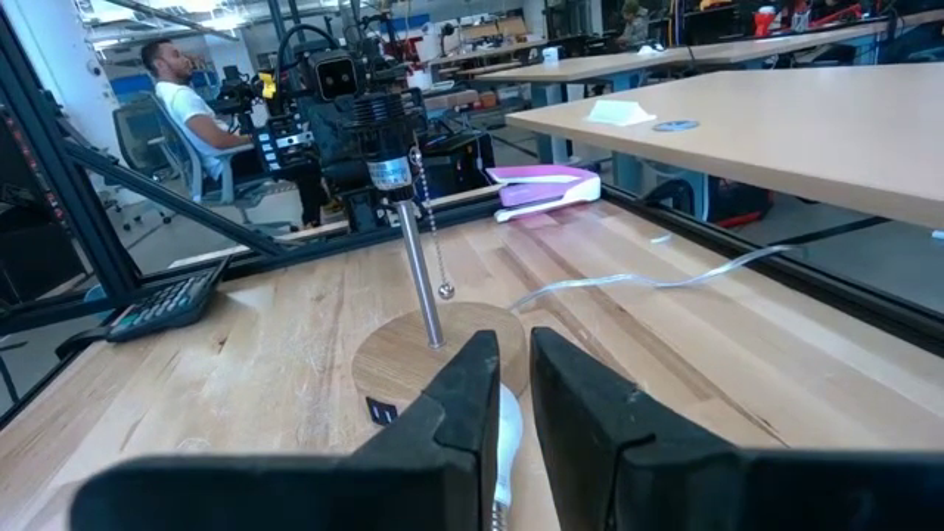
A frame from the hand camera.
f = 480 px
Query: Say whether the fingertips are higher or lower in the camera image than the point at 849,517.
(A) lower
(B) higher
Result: (B)
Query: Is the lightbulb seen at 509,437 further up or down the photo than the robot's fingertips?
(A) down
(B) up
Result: (A)
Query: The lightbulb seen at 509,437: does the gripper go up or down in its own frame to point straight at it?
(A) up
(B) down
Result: (B)
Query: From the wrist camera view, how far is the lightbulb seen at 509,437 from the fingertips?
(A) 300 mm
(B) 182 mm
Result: (B)
